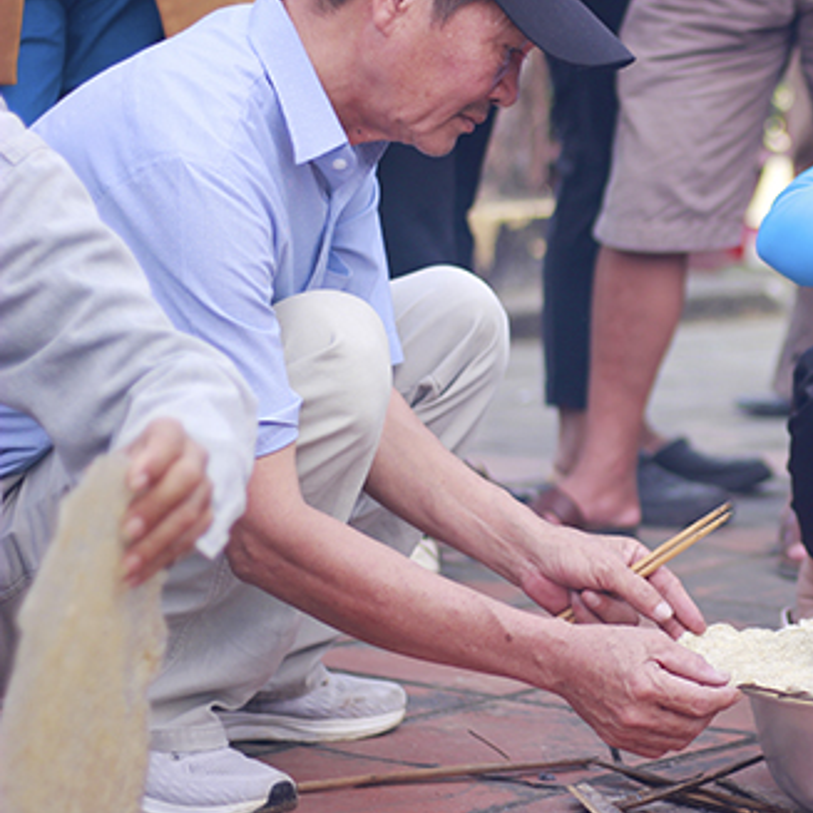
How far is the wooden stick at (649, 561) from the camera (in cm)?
310.4
